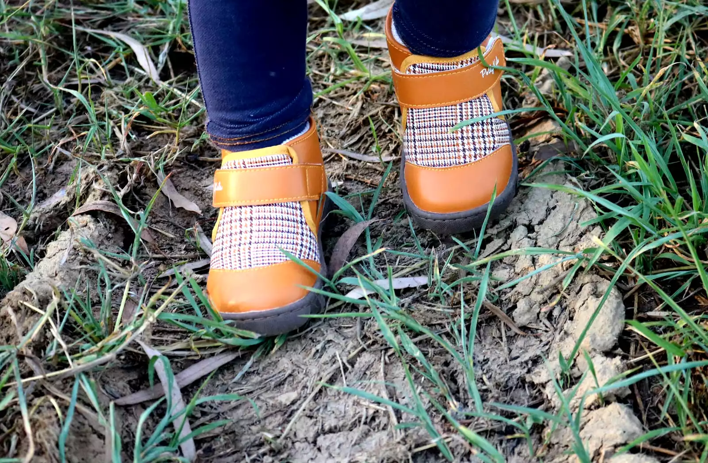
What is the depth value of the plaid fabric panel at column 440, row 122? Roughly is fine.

Roughly 57 cm.

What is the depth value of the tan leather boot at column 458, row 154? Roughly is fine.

Roughly 57 cm.

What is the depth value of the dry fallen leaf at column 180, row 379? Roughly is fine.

Roughly 52 cm.

